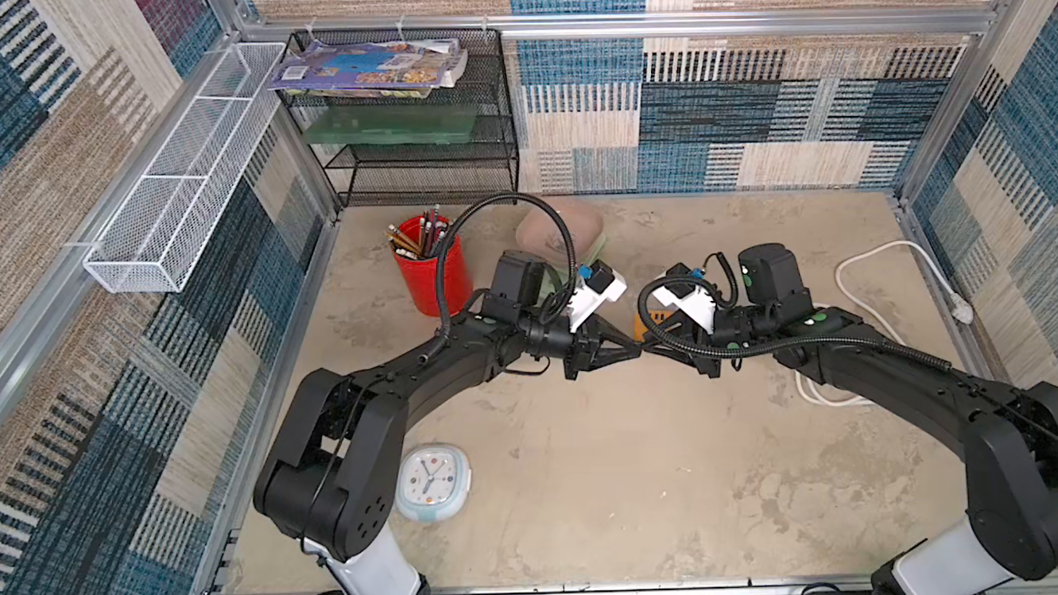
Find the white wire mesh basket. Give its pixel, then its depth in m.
(144, 247), 0.706 m
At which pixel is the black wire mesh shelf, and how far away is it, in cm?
(457, 141), 95.1 cm
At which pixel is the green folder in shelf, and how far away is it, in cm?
(339, 124), 100.8 cm
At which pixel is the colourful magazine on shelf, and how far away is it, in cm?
(412, 68), 83.0 cm
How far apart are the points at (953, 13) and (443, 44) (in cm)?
80.4
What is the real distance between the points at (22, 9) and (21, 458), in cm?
44.5
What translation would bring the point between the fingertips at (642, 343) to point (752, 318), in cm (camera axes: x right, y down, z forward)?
13.2, -4.1, -6.9
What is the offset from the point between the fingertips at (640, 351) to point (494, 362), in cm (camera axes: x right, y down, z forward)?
-17.4, -1.0, -14.1
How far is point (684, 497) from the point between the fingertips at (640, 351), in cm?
23.0
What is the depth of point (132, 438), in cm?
73.6
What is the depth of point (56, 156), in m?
0.637
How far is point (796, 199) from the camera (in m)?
1.229
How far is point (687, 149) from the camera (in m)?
1.195
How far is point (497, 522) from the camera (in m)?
0.842
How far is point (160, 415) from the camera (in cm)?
78.8
